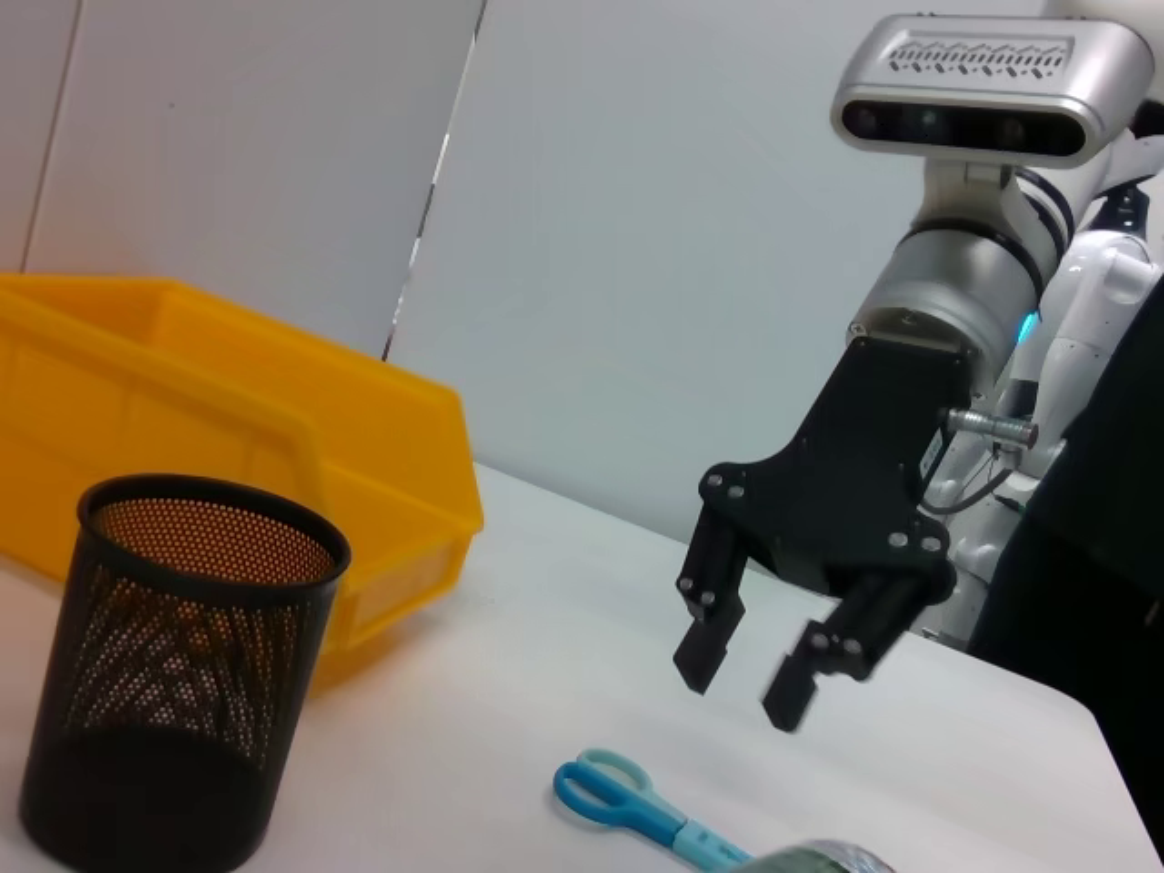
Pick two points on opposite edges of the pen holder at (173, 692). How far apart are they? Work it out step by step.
Actual size ≈ 7.6 cm
Edge pixels: (49, 655), (301, 706)
Size in the image = √((301 - 49)² + (706 - 655)²) = 257 px
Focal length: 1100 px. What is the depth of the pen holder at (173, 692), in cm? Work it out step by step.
Distance = focal length · actual size / size in the image = 1100 · 7.6 / 257 = 32.5 cm
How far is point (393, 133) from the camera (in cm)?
80.4
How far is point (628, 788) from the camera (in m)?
0.467
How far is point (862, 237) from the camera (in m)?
0.823
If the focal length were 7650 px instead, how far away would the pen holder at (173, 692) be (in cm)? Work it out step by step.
Distance = focal length · actual size / size in the image = 7650 · 7.6 / 257 = 226.2 cm
